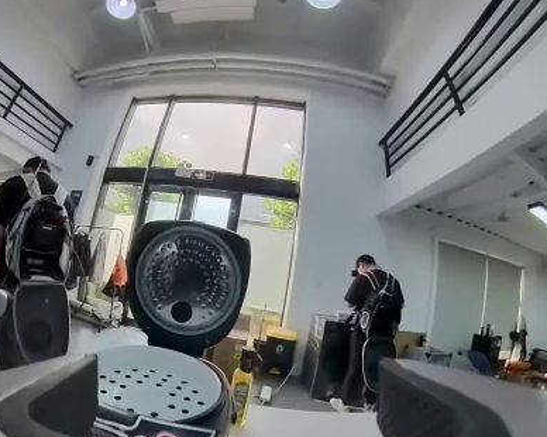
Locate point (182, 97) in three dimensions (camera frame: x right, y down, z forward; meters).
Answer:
(-1.728, -2.533, 3.922)

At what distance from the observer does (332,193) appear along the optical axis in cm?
326.2

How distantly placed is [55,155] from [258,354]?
5.072 meters

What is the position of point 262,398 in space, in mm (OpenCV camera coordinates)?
(-29, 1598, 1503)

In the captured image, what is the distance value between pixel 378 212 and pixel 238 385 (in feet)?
10.628

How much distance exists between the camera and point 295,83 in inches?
149.52

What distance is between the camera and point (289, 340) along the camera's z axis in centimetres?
226.6

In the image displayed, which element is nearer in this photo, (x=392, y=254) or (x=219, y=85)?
(x=392, y=254)

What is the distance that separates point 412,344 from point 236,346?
2670mm

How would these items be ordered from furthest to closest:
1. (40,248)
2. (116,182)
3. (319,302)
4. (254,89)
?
(254,89) → (116,182) → (319,302) → (40,248)

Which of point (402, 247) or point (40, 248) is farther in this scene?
point (402, 247)

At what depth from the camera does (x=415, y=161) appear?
2.413 m

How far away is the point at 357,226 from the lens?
10.292 ft

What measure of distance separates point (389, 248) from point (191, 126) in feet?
12.945

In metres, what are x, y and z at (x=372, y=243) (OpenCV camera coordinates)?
(1.469, 0.324, 3.083)

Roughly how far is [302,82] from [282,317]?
404.0 centimetres

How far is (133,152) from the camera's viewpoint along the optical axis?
3486mm

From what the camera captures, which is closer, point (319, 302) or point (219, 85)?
point (319, 302)

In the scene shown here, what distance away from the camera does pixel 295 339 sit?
2283 mm

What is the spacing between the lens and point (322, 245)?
302.5 centimetres

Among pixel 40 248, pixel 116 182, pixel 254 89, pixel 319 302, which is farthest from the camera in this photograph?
pixel 254 89

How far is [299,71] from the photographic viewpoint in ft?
11.484

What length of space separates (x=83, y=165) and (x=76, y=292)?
236.1 cm
